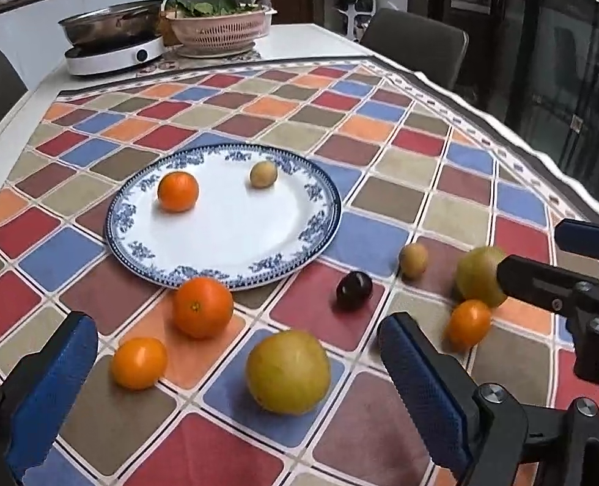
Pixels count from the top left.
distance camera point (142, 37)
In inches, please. Roughly 27.7 in.
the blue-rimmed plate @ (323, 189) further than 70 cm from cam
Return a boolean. False
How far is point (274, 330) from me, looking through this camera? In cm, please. Roughly 25.6 cm.
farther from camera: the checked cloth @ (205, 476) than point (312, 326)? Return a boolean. False
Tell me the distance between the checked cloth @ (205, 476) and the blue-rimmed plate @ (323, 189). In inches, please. Roughly 10.6 in.
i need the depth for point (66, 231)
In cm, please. Roughly 31.6 cm.
